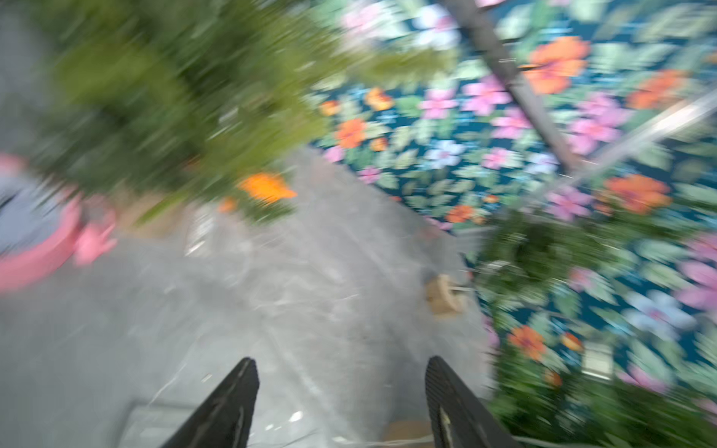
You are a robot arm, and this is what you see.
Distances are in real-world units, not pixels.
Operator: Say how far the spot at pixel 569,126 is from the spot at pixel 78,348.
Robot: About 1008 millimeters
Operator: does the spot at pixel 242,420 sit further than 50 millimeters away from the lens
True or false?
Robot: True
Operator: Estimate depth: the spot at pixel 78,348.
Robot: About 224 millimeters
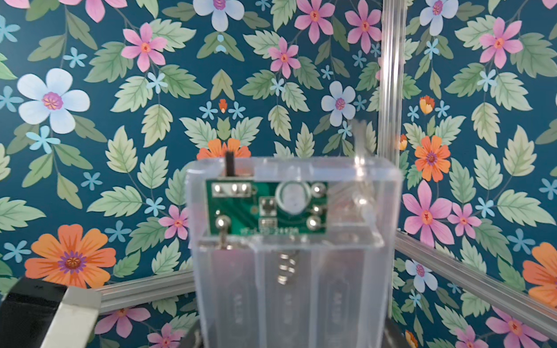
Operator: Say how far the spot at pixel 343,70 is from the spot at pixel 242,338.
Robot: About 621 millimeters
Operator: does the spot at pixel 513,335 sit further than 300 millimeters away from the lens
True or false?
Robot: True
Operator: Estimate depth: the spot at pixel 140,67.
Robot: About 478 millimeters
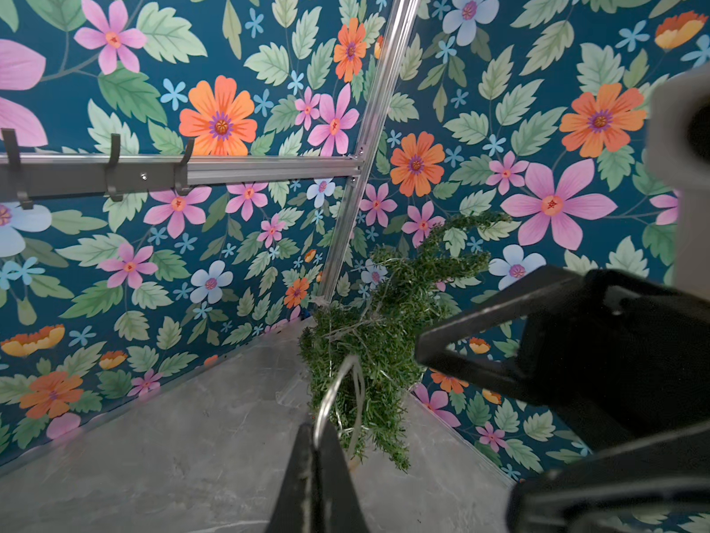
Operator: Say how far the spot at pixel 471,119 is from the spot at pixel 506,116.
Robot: About 56 millimeters
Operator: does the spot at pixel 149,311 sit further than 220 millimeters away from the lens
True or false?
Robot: True
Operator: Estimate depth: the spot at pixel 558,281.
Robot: About 143 millimeters
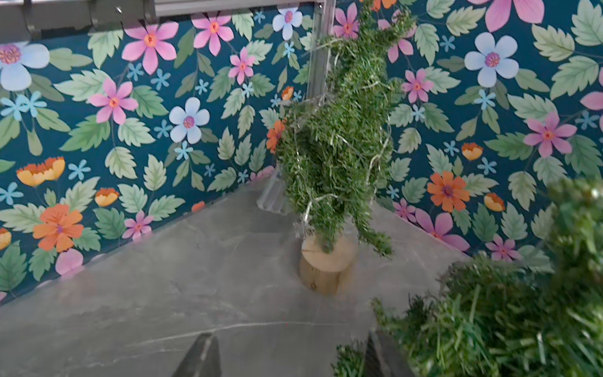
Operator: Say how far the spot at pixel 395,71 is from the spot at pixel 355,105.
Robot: About 363 millimeters
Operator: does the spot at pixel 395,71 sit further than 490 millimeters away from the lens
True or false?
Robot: True
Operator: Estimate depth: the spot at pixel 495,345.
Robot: About 222 millimeters
